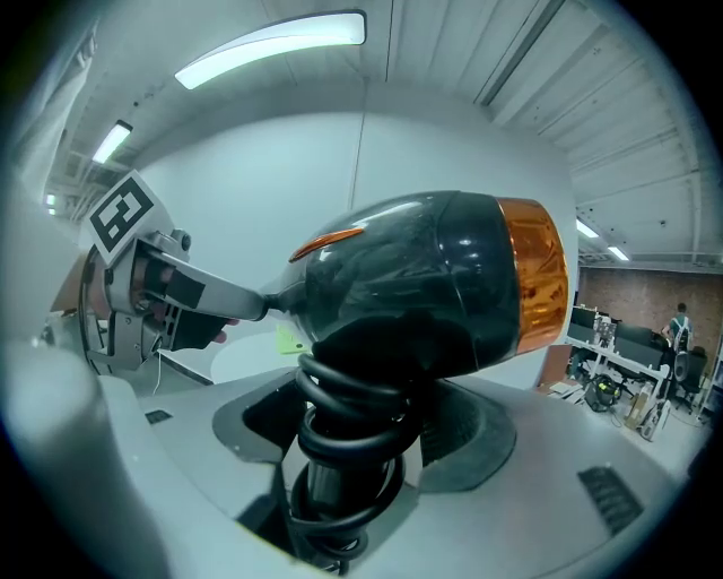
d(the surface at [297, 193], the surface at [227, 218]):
53.8 centimetres
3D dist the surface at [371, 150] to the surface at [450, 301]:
116.0 centimetres
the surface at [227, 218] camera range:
94.3 centimetres
